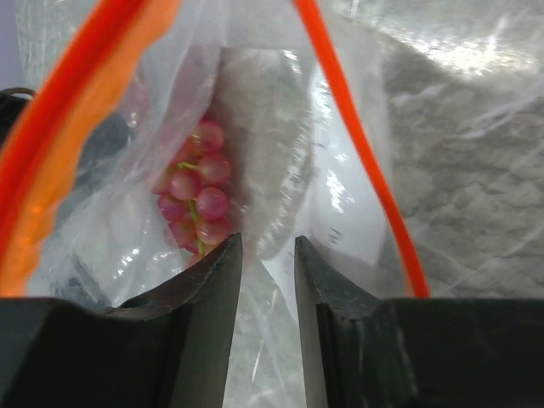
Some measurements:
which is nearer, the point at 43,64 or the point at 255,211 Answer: the point at 255,211
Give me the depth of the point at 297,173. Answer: 0.165 m
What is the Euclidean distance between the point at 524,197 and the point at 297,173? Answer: 0.093 m
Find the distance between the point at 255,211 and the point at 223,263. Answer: 0.085 m
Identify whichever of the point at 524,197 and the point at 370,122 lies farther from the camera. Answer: the point at 370,122
